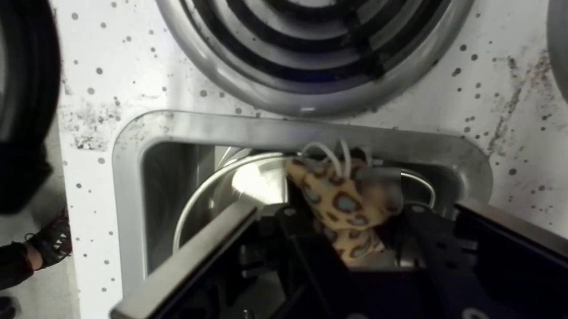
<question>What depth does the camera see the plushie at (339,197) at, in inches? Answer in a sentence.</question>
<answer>The distance between the lens and the plushie at (339,197) is 5.1 inches.</answer>
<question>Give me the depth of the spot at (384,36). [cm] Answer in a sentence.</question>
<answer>The camera sees the spot at (384,36) at a depth of 14.0 centimetres.</answer>
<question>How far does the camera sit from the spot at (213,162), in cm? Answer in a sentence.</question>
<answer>The spot at (213,162) lies at roughly 18.0 centimetres from the camera.</answer>
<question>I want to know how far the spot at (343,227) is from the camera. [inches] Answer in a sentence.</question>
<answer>From the viewpoint of this photo, the spot at (343,227) is 5.0 inches away.</answer>
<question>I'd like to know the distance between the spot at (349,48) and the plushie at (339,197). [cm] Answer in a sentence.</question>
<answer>The direct distance between the spot at (349,48) and the plushie at (339,197) works out to 6.5 centimetres.</answer>
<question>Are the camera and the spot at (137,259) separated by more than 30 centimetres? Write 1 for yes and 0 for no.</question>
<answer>0</answer>
